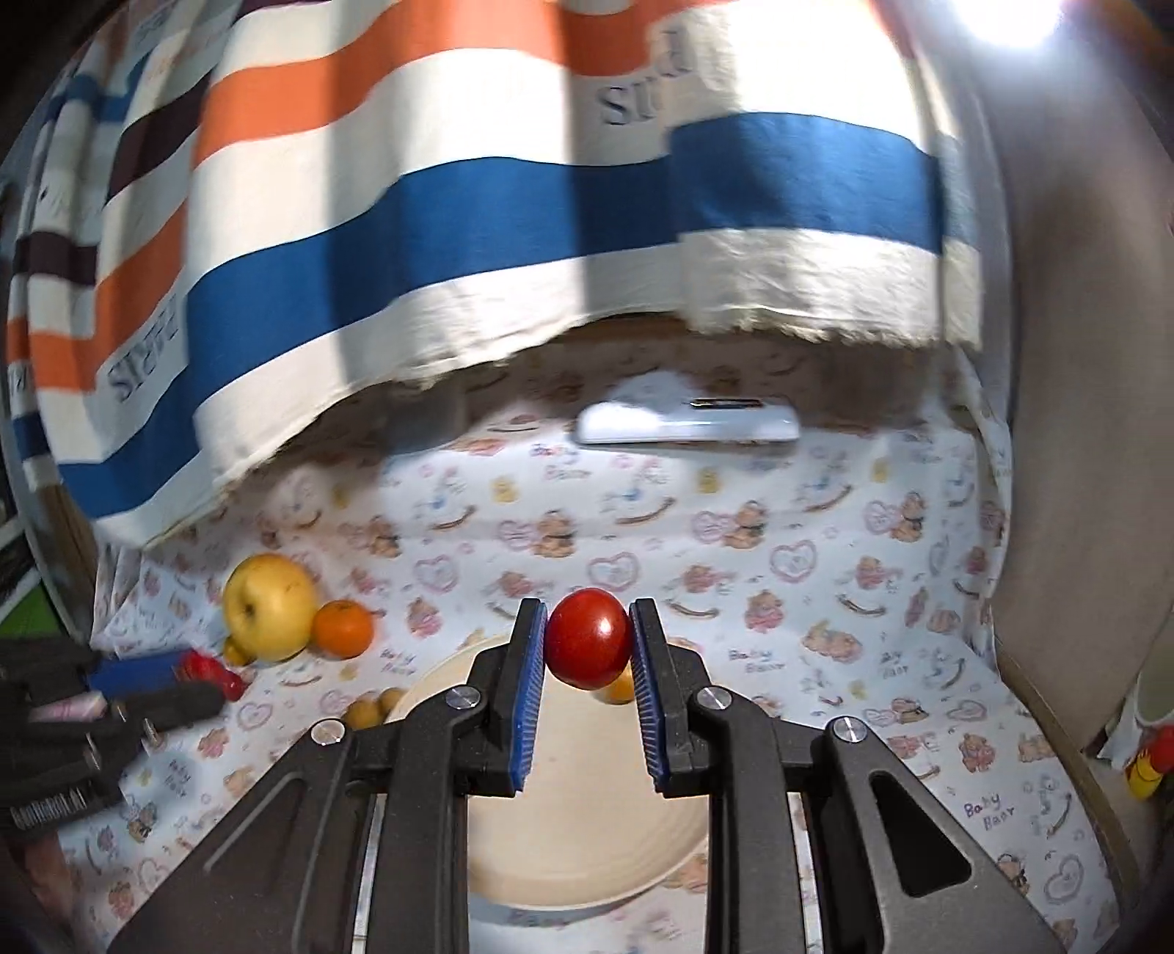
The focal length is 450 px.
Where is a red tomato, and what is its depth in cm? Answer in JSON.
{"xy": [588, 634], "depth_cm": 10.9}
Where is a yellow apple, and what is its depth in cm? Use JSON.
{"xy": [271, 597], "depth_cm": 27.1}
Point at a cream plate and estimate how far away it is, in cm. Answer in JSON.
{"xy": [588, 836], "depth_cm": 17.5}
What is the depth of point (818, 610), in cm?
29.5
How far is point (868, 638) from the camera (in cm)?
27.5
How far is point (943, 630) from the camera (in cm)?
28.8
